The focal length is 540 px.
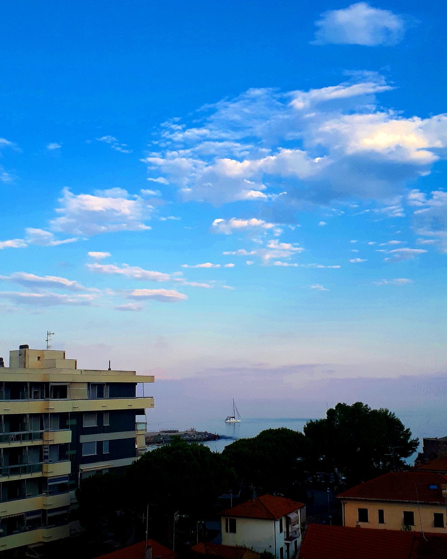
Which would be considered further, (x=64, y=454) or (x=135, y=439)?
(x=135, y=439)

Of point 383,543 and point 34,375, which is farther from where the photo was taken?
point 34,375

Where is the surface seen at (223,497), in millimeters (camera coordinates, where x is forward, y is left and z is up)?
(38000, -16, -15401)

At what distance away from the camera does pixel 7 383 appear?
35.6 metres

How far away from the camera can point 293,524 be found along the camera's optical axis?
3541cm

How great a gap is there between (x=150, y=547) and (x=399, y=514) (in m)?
15.9

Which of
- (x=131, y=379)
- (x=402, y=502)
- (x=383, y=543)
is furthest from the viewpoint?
(x=131, y=379)

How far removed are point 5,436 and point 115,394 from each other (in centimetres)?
980

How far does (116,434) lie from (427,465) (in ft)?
90.0

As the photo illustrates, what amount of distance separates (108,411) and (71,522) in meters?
8.20

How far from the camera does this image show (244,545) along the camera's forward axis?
33750 millimetres

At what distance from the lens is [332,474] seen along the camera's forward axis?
71250 millimetres

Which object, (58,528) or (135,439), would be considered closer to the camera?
(58,528)

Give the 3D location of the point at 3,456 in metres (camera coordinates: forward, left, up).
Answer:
(33.72, 13.84, -11.12)

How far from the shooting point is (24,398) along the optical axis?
118 ft

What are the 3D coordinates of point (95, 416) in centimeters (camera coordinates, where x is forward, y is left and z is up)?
(4031, 959, -1026)

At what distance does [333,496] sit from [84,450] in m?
30.1

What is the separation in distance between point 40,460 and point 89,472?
4.25m

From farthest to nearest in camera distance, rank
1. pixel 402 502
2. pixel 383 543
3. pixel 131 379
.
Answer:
pixel 131 379 → pixel 402 502 → pixel 383 543

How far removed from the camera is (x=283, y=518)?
113ft

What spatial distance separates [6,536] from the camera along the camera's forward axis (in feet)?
107

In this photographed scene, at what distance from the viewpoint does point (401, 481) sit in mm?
35594

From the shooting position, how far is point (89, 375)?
130ft
